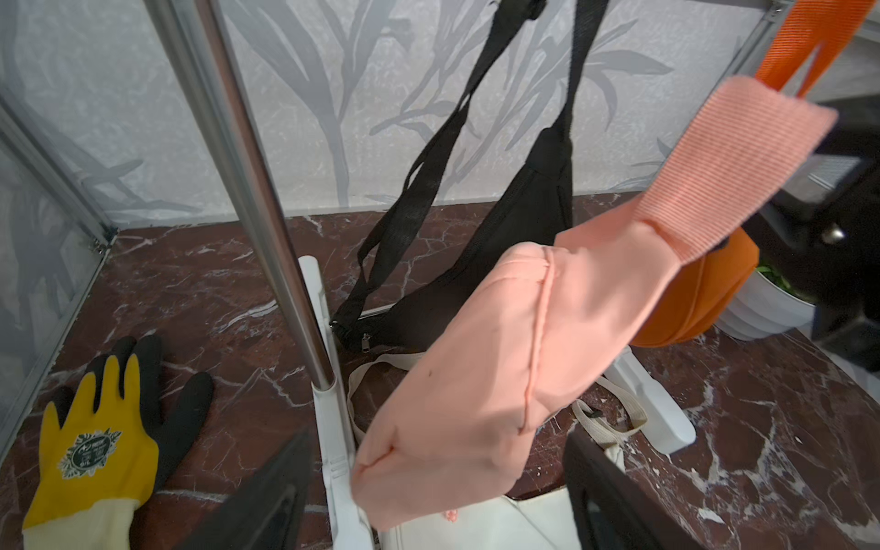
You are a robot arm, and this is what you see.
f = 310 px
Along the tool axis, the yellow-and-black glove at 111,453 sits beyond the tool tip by 0.124 meters.
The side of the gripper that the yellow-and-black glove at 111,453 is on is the left.
